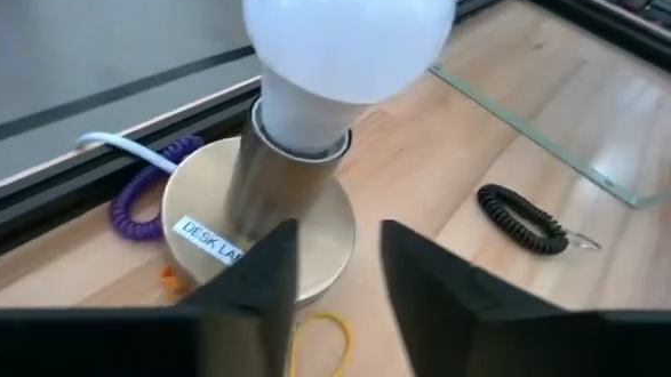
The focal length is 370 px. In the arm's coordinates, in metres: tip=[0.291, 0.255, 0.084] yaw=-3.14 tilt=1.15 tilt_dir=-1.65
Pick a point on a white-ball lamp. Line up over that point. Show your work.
White-ball lamp: pixel (328, 34)
Spot straight below the gripper: (299, 346)
Error right in the picture ≈ -0.015 m, ignoring height (the point only appears right of the landing spot because of the viewpoint)
Error up in the picture ≈ 0.017 m
Picture right, in the arm's axes = (cos(yaw), sin(yaw)) = (cos(-3.14), sin(-3.14)) = (-1.000, -0.002)
Picture up, in the arm's axes = (-sin(yaw), cos(yaw)) = (0.002, -1.000)
Move = error right × picture right + error up × picture up = -0.015 × (-1.000, -0.002) + 0.017 × (0.002, -1.000) = (0.015, -0.017) m
New position = tip + move = (0.291, 0.255) + (0.015, -0.017) = (0.306, 0.238) m
Distance to move = √(0.015² + (-0.017)²) = 0.023 m
Already lined up (within 0.02 m)? 0.023 ≥ 0.02, so no
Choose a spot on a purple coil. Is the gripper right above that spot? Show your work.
Purple coil: pixel (151, 199)
Spot straight below the gripper: (299, 346)
Error right in the picture ≈ -0.083 m
Error up in the picture ≈ 0.066 m
Picture right, in the arm's axes = (cos(yaw), sin(yaw)) = (cos(-3.14), sin(-3.14)) = (-1.000, -0.002)
Picture up, in the arm's axes = (-sin(yaw), cos(yaw)) = (0.002, -1.000)
Move = error right × picture right + error up × picture up = -0.083 × (-1.000, -0.002) + 0.066 × (0.002, -1.000) = (0.083, -0.066) m
New position = tip + move = (0.291, 0.255) + (0.083, -0.066) = (0.374, 0.189) m
Distance to move = √(0.083² + (-0.066)²) = 0.106 m
Lined up (within 0.02 m)? 0.106 ≥ 0.02, so no
